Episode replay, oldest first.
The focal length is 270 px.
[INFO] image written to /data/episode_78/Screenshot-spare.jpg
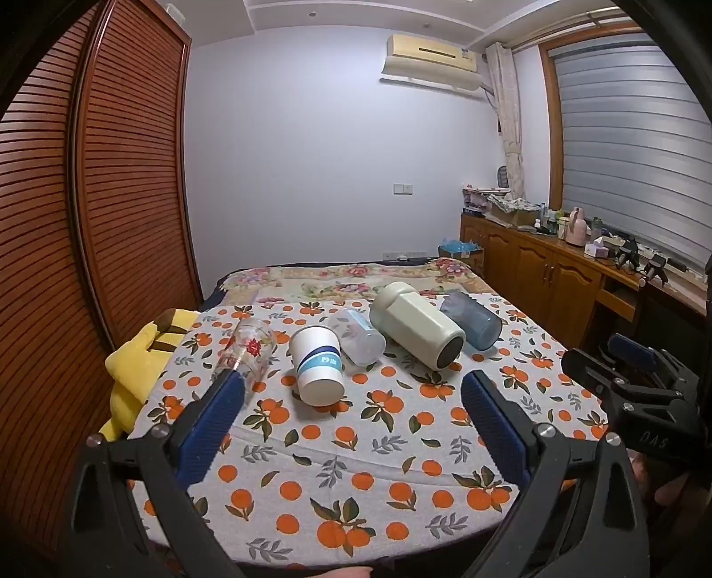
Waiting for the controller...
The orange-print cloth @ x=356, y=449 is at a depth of 24.8cm.
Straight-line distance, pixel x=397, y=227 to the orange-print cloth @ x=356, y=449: 226.5cm.
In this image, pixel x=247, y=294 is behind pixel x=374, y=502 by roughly 98.3cm.
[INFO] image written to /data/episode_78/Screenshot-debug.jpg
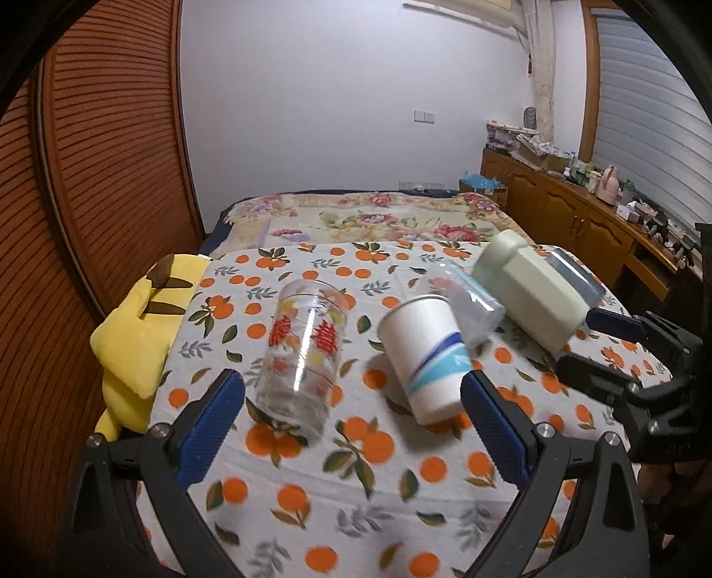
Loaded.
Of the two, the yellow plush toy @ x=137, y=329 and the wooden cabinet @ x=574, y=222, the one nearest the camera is the yellow plush toy.
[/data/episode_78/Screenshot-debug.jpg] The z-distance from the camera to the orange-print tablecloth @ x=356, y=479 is 15.8cm.
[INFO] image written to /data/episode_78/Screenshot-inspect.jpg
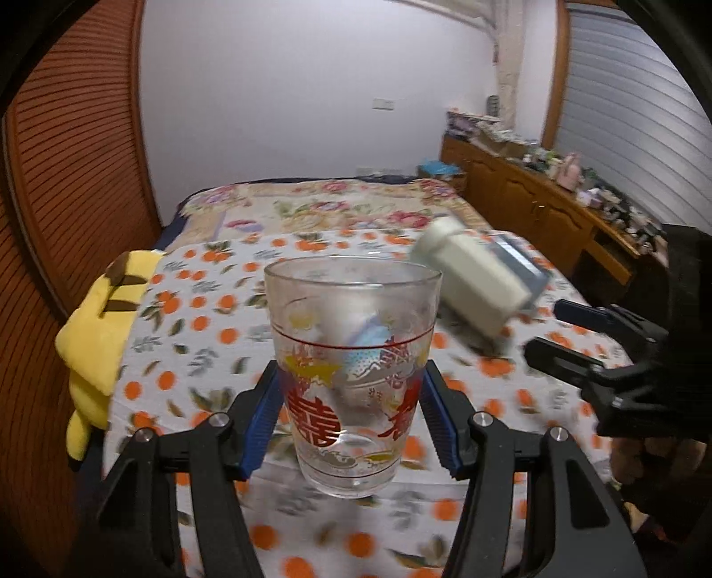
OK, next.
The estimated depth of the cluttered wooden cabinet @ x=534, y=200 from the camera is 130.2cm.
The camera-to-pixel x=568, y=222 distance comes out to 109.8cm.
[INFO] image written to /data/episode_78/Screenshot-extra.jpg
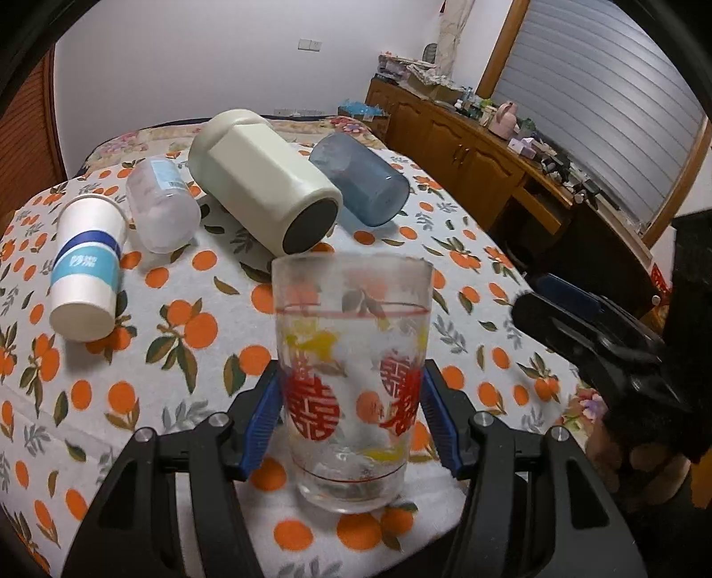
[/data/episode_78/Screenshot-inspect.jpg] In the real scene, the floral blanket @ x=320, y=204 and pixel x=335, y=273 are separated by 108.5cm, point to point.
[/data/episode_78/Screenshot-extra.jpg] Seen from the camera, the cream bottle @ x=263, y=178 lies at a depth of 16.8cm.
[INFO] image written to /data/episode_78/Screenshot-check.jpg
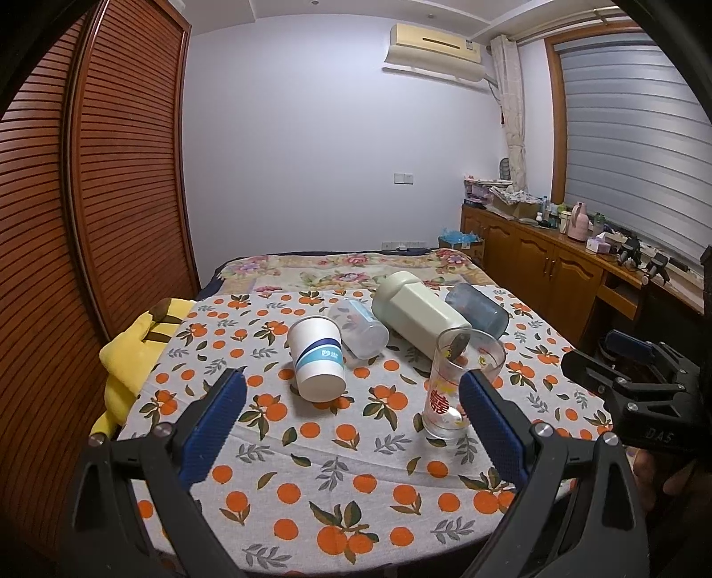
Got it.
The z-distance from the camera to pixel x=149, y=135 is 69.5cm.
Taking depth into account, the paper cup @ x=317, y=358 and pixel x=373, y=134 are 217.6cm apart.
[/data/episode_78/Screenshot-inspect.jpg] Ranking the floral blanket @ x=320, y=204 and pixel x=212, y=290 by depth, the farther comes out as the floral blanket @ x=320, y=204.
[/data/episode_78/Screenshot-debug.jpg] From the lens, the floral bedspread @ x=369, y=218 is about 111.4cm away.
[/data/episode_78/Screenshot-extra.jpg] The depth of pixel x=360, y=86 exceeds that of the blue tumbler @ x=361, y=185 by 156.5cm.
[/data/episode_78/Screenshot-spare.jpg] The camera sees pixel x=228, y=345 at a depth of 32.2cm.
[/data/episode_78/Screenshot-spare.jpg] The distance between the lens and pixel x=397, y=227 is 234.7cm.
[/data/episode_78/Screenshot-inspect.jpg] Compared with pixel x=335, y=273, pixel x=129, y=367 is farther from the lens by 8.9cm.
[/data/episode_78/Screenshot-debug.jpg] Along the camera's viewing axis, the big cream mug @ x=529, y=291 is 23.5cm out.
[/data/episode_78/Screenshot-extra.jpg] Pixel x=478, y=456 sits 6.1cm from the camera.
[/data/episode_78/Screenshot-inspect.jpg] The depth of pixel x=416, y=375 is 8.9cm.
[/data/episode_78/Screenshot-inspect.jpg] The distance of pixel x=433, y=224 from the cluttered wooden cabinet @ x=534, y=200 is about 150.1cm.
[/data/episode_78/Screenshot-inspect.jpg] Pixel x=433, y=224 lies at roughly 28.7cm from the camera.
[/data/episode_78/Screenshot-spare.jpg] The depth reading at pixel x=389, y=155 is 207.5cm.
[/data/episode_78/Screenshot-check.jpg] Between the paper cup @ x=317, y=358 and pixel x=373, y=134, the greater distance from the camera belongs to pixel x=373, y=134.
